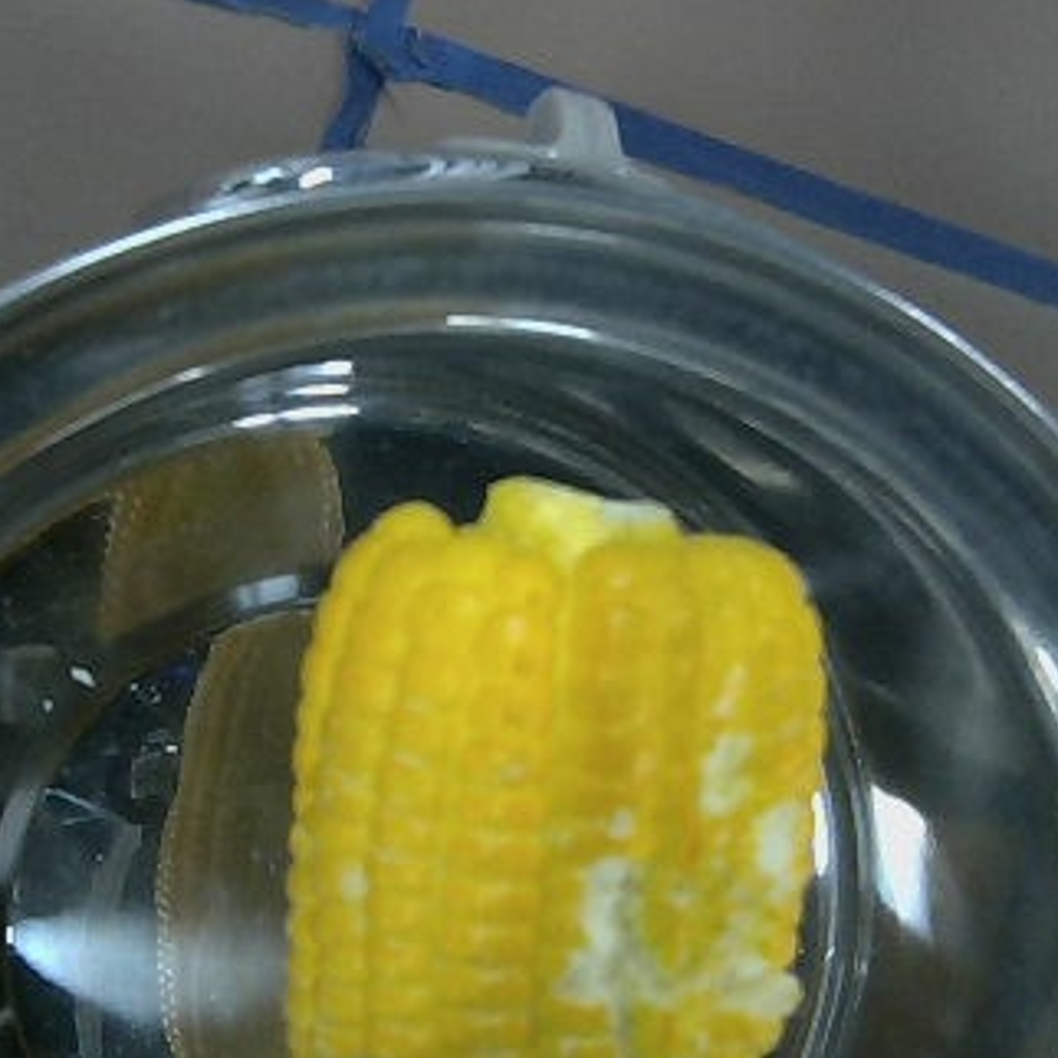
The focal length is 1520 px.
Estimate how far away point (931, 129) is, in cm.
34.1
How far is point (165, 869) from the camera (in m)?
0.27
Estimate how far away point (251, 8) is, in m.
0.30
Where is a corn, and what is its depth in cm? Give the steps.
Location: (560, 750)
Opposite edges: (291, 943), (794, 958)
Size in the image = √((794 - 291)² + (958 - 943)²) = 503 px
True size ≈ 5.1 cm
Depth = focal length · true size / size in the image = 1520 · 5.1 / 503 = 15.4 cm
